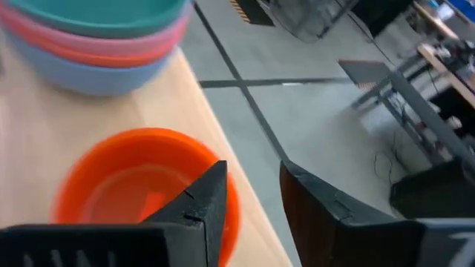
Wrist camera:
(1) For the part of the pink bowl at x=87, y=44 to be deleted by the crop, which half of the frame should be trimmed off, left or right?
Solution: left
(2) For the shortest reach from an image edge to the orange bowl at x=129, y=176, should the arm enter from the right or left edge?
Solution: left
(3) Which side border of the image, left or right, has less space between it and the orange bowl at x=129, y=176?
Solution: left
